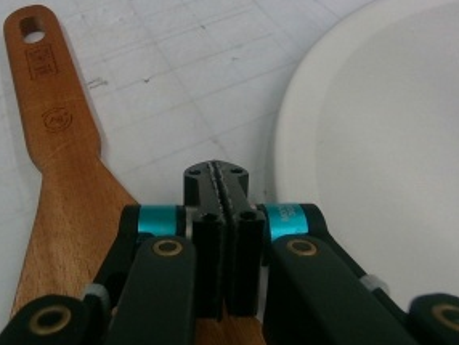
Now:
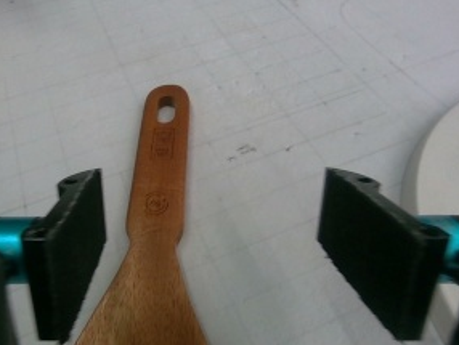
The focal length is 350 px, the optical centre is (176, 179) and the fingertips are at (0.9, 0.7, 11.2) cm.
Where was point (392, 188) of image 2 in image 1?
[264, 118]
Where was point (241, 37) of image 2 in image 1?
out of view
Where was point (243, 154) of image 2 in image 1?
[92, 89]
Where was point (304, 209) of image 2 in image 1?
[164, 142]
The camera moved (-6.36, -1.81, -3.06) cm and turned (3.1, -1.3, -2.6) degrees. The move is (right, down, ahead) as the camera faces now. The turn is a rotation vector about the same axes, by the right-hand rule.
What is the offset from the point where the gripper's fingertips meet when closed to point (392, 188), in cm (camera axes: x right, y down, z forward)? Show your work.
In image 1: (264, 118)
Lens distortion: small
Corrected for the turn = (264, 118) rotated by (-3.1, 1.3, 2.6) degrees = (274, 141)
Disparity in x = 274 − 392 = -118 px
Pixels from centre = 274 − 176 = 98 px
Depth = (focal length × move right − pixels from centre × move ahead) ÷ disparity = (350 × (-6.36) − 98 × (-3.06)) ÷ (-118) = (-2226 − (-299.88)) ÷ (-118) = -1926.12 ÷ (-118) = 16.3 cm
Right of the camera = (x − centre x) × depth ÷ focal length = (392 − 176) × 16.3 ÷ 350 = 10.1 cm
Down from the camera = (y − centre y) × depth ÷ focal length = (188 − 179) × 16.3 ÷ 350 = 0.4 cm
From the fingertips = (right, down, depth) − fingertips = (10.1, 0.4, 16.3) − (0.9, 0.7, 11.2) = (9.2, -0.3, 5.1) cm
Between the fingers? no
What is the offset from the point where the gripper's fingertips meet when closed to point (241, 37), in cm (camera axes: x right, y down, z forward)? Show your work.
In image 1: out of view, so can't triangulate
Depth by eye ≈ 23.0 cm
Right of the camera = (x − centre x) × depth ÷ focal length = (241 − 176) × 23.0 ÷ 350 = 4.3 cm
Down from the camera = (y − centre y) × depth ÷ focal length = (37 − 179) × 23.0 ÷ 350 = -9.3 cm
From the fingertips = (right, down, depth) − fingertips = (4.3, -9.3, 23.0) − (0.9, 0.7, 11.2) = (3.4, -10.0, 11.8) cm
Between the fingers? no
